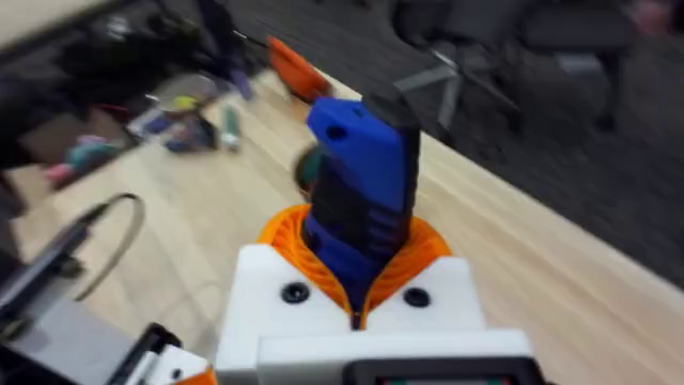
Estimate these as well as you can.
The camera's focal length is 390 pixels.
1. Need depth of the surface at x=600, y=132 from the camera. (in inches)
Around 78.3 in.
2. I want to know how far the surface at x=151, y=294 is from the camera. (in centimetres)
Around 65.9 cm.
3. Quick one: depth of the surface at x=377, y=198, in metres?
Around 0.155 m.
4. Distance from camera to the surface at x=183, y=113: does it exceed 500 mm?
Yes.
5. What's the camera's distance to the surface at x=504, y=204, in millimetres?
Around 697 mm.
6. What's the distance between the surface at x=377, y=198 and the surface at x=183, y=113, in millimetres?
Around 938 mm.
